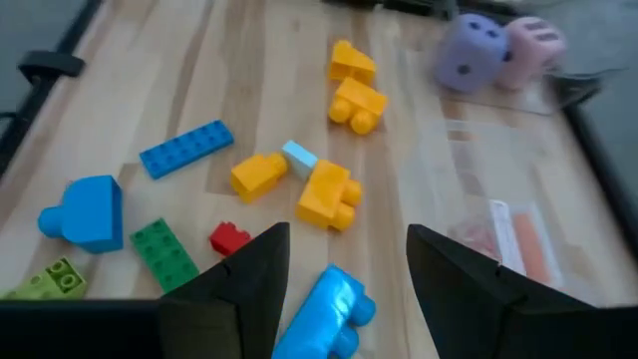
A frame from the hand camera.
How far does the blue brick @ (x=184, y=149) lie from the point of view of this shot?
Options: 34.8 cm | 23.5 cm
34.8 cm
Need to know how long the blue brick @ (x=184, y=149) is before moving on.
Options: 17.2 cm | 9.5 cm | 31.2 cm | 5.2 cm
9.5 cm
